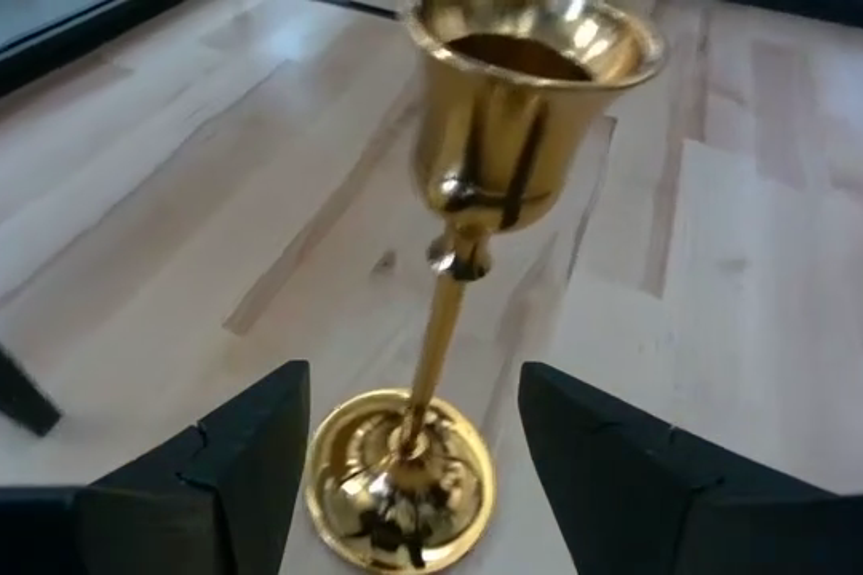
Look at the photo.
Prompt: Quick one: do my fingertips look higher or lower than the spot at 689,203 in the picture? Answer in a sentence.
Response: In the picture, the fingertips appear lower than the spot at 689,203.

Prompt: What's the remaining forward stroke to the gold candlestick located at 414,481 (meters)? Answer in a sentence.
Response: The gold candlestick located at 414,481 lies ahead of the gripper tips, along the gripper axis, by 0.046m.

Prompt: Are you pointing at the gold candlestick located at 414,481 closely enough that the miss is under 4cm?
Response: no

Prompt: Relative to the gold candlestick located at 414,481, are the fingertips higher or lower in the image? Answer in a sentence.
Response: The fingertips are higher in the image.

